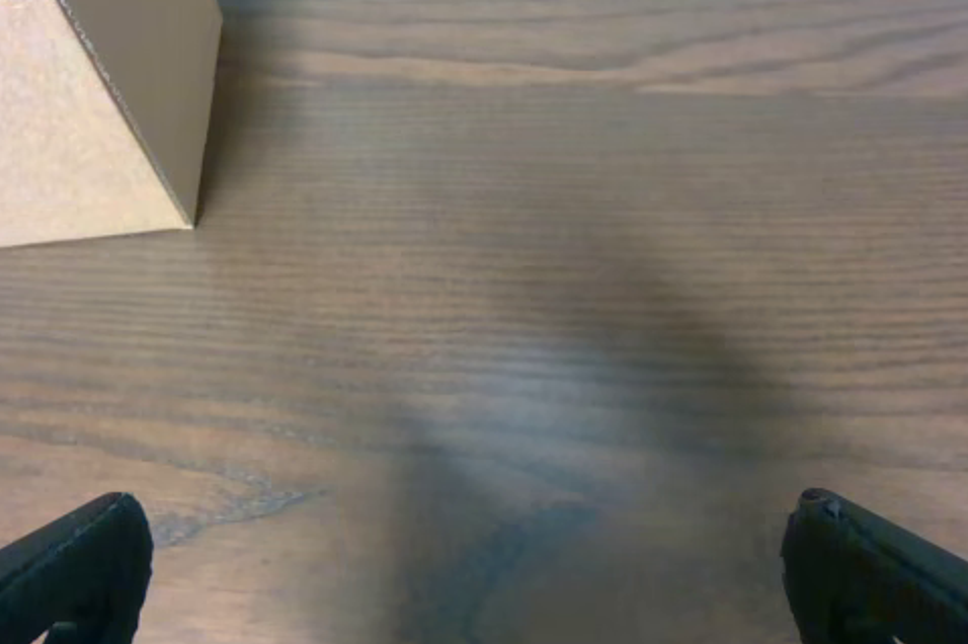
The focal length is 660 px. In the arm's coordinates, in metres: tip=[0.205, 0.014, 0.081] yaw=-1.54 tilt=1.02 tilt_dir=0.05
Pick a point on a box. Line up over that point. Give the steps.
Box: pixel (17, 53)
Where the gripper would land: (471, 634)
Offset right in the image: about -0.123 m
Offset up in the image: about 0.133 m
Image right, in the arm's axes = (cos(yaw), sin(yaw)) = (cos(-1.54), sin(-1.54)) = (0.031, -1.000)
Image up, in the arm's axes = (-sin(yaw), cos(yaw)) = (1.000, 0.031)
Move = offset right * image right + offset up * image up = -0.123 * (0.031, -1.000) + 0.133 * (1.000, 0.031) = (0.129, 0.127) m
Target = tip + move = (0.205, 0.014) + (0.129, 0.127) = (0.334, 0.141) m
Length of the move = sqrt(0.129^2 + 0.127^2) = 0.181 m
Lined up to begin with (within 0.02 m)? 0.181 >= 0.02, so no
